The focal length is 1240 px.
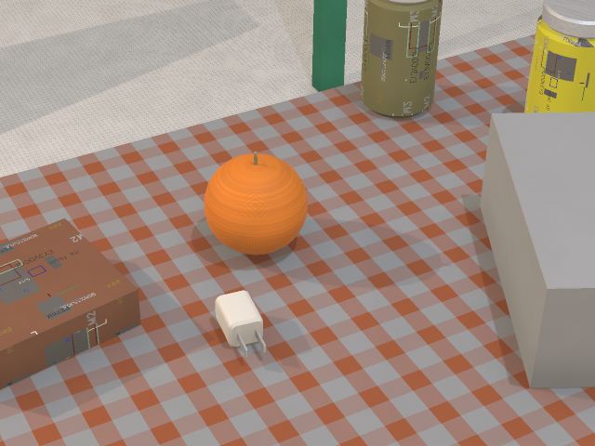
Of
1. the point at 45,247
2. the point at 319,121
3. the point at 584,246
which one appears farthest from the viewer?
the point at 319,121

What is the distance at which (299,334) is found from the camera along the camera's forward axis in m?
0.854

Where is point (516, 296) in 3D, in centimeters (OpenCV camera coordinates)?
(15.0, 5.1, 85.1)

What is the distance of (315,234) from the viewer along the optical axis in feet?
3.104

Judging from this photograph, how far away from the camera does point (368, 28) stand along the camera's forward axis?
1043 millimetres

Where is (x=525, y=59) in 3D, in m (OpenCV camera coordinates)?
(0.215, -0.154, 1.168)

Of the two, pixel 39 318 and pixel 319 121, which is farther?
pixel 319 121

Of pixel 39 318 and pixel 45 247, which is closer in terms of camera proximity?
pixel 39 318

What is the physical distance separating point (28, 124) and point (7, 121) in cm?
4.3

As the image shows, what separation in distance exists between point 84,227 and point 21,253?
8.8cm

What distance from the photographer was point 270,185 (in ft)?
2.899

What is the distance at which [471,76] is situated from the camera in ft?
3.745

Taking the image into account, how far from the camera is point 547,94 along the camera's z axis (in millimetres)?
1002

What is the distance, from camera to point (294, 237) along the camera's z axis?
911 millimetres

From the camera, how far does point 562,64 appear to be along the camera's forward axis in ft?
3.212

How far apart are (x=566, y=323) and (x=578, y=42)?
0.917 ft

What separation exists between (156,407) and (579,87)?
0.432m

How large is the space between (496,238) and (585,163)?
87 millimetres

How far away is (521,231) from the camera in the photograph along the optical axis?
83.4 cm

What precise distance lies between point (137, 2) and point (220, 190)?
1944 millimetres

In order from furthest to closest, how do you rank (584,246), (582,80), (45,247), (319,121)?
(319,121) > (582,80) > (45,247) > (584,246)

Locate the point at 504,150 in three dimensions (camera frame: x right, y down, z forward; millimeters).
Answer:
(148, -51, 886)
